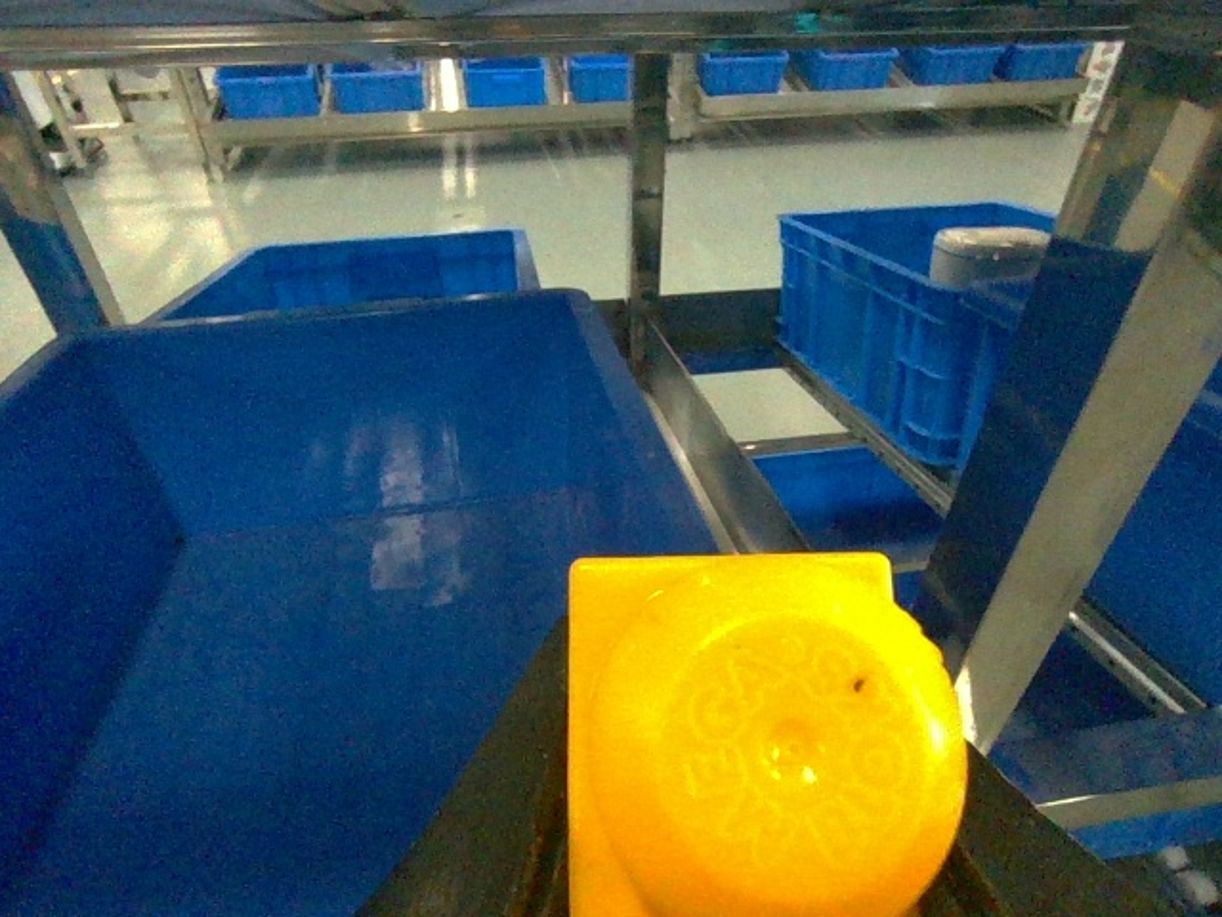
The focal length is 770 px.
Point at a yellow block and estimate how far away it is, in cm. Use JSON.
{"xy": [764, 747], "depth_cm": 6.1}
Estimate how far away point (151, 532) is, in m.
0.545
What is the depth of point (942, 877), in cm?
6.7
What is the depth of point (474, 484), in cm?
61.3
